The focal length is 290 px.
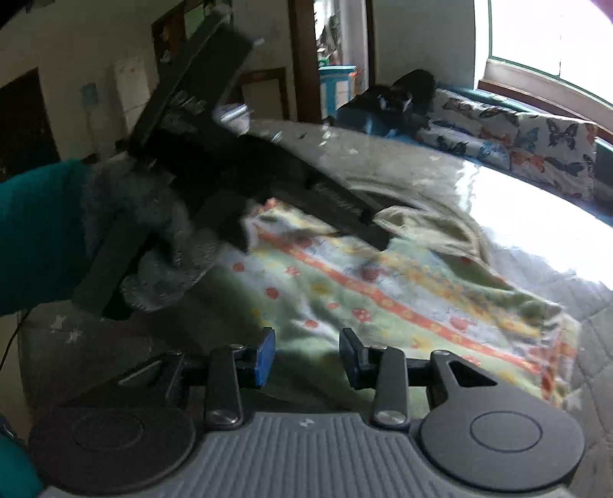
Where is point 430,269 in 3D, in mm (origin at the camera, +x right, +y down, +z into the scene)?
(100, 3, 214)

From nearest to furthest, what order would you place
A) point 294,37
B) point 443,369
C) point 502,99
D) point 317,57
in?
1. point 443,369
2. point 502,99
3. point 294,37
4. point 317,57

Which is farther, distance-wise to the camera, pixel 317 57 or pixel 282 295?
pixel 317 57

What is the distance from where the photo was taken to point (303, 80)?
2308mm

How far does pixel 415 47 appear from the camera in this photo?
1477mm

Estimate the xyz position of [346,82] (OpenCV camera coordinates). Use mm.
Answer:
(521, -2369, 3115)

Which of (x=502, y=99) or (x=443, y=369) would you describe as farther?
(x=502, y=99)

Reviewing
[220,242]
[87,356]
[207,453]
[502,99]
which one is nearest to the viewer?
[207,453]

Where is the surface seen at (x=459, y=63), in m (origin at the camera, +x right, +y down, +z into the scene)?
(1.050, -1.382, 1.365)

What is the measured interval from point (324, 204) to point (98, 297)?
138 millimetres

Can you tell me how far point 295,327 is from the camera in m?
0.187

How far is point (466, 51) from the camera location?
1277mm

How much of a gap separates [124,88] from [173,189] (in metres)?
4.673

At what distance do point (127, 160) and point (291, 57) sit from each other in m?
2.814

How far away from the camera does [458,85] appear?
146.9 cm

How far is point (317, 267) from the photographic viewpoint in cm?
22.2

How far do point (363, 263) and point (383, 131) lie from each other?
151.1 cm

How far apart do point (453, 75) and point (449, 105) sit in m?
0.326

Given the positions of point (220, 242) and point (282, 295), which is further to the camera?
point (282, 295)

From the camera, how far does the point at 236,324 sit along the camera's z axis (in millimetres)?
203

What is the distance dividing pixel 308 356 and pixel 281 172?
0.108 meters

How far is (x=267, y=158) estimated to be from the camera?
12.3 cm

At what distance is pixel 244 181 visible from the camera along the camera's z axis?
136 millimetres
